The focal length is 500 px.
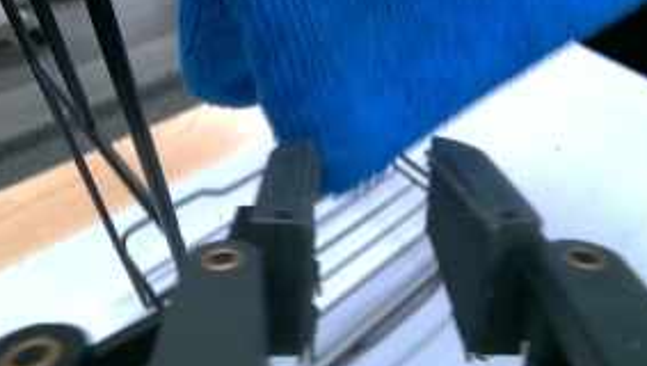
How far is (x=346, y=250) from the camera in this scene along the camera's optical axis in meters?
0.367

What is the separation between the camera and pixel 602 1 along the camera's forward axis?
15.0cm

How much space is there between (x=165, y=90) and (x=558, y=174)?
1.273m

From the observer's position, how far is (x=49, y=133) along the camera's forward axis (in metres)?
1.312

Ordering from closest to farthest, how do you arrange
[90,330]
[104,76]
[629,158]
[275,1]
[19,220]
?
[275,1]
[90,330]
[19,220]
[629,158]
[104,76]

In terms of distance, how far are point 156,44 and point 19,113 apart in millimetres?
481

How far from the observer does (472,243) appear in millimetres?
79

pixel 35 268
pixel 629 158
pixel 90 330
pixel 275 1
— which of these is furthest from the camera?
pixel 629 158

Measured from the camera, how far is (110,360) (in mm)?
66

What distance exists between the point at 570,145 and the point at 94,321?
1.369 feet

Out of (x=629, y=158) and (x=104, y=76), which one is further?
(x=104, y=76)

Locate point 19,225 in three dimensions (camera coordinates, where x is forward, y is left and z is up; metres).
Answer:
(0.385, 0.236, -0.033)

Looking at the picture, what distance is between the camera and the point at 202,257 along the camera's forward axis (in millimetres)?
70

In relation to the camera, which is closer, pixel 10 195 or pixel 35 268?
pixel 35 268

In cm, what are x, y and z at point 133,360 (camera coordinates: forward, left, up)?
(6.8, 2.6, -2.4)

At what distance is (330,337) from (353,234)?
83mm

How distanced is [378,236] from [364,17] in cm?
26.6

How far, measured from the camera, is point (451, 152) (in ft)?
0.323

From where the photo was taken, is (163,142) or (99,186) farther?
(163,142)

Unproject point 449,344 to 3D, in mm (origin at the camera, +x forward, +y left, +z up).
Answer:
(321, -80, -102)

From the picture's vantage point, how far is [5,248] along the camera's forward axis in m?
0.369

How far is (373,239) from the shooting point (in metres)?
0.374

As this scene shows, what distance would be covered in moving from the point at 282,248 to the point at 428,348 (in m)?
0.270
